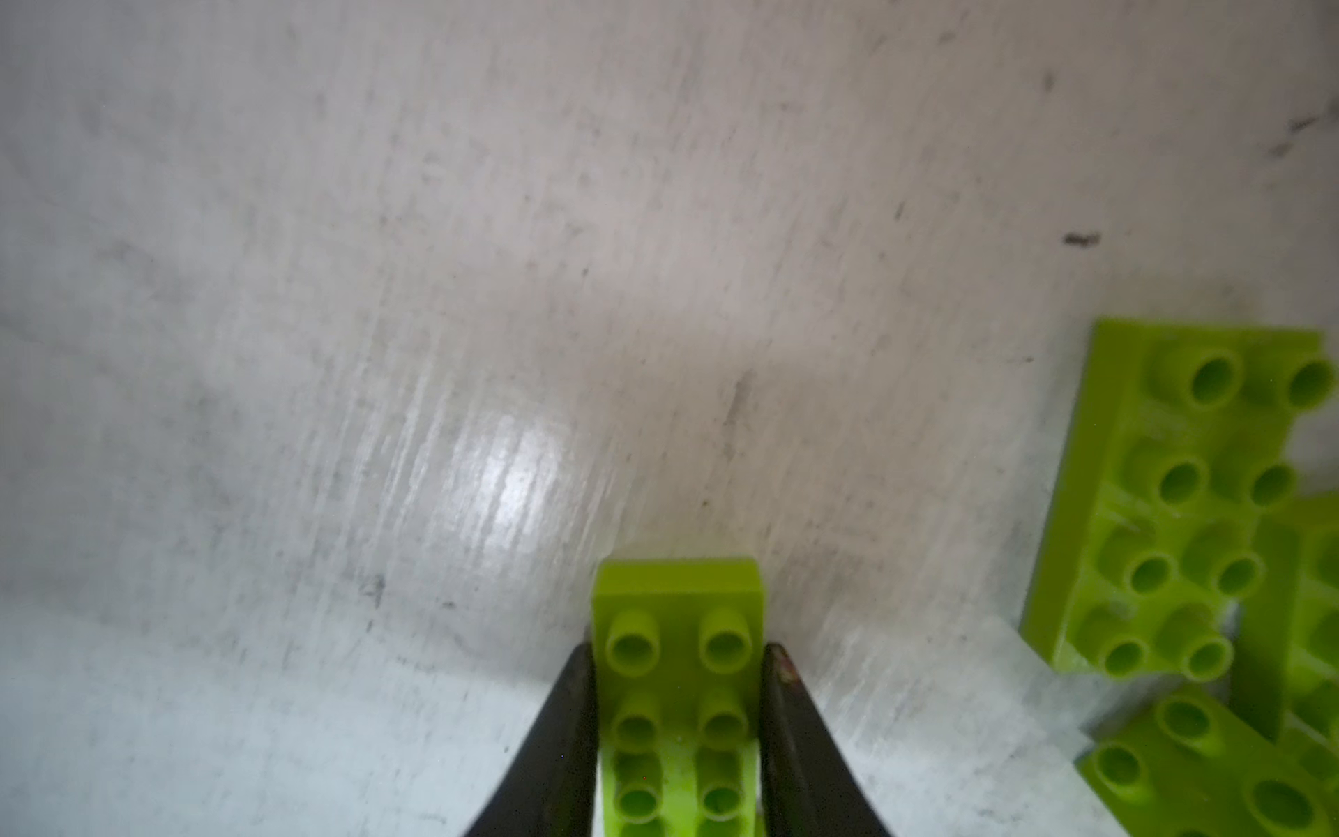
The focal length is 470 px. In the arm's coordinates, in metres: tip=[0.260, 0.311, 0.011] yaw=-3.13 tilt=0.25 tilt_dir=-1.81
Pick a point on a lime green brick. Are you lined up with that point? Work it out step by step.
Lime green brick: at (678, 602)
Spot straight below the gripper: (684, 676)
Gap right in the picture ~ -0.002 m
Gap up in the picture ~ 0.019 m
Picture right, in the arm's axes = (cos(yaw), sin(yaw)) = (cos(-3.13), sin(-3.13)) = (-1.000, -0.012)
Picture up, in the arm's axes = (-sin(yaw), cos(yaw)) = (0.012, -1.000)
Move = gap right * picture right + gap up * picture up = -0.002 * (-1.000, -0.012) + 0.019 * (0.012, -1.000) = (0.002, -0.019) m
Goal = tip + move = (0.260, 0.311) + (0.002, -0.019) = (0.262, 0.292) m
Distance to move = sqrt(0.002**2 + (-0.019)**2) = 0.019 m
Lined up (within 0.02 m)? 0.019 < 0.02, so yes
